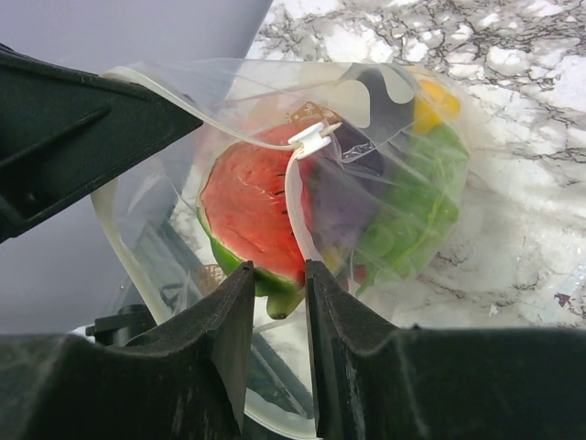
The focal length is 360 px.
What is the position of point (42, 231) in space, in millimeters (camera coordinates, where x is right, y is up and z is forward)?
(-401, -14, 562)

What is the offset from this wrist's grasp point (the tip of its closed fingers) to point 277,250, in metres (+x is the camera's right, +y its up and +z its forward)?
(-0.002, 0.007, 0.016)

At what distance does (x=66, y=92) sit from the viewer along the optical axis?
5.33 inches

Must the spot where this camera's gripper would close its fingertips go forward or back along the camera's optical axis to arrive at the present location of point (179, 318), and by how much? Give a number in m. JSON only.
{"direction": "back", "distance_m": 0.062}

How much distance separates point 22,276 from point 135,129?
1.904ft

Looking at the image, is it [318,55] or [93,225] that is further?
[93,225]

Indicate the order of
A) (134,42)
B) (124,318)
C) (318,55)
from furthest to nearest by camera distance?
(134,42) → (318,55) → (124,318)

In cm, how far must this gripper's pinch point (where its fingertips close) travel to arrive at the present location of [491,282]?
21.2

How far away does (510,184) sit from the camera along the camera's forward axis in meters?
0.289

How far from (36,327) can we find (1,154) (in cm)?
63.9

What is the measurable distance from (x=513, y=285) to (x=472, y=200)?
0.251 ft

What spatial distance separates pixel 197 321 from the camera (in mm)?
84

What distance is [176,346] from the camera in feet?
0.215

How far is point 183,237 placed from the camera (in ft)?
1.906

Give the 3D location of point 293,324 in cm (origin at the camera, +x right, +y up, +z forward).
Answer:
(-0.3, -11.4, 40.3)

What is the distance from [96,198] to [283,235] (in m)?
0.086

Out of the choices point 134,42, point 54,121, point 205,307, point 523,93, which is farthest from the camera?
point 134,42

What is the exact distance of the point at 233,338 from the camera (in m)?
0.095

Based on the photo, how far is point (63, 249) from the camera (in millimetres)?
595

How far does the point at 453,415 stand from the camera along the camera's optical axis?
2.8cm

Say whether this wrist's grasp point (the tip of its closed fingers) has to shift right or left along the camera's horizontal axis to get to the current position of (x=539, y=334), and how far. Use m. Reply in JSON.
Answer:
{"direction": "right", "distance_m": 0.028}

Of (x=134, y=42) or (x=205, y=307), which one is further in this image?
(x=134, y=42)

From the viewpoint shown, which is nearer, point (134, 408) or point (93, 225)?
point (134, 408)

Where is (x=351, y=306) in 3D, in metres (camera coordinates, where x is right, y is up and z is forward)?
(0.014, -0.022, 0.093)

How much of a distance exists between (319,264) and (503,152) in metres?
0.241

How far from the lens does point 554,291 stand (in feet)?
0.841

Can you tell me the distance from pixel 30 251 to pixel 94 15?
0.368 metres
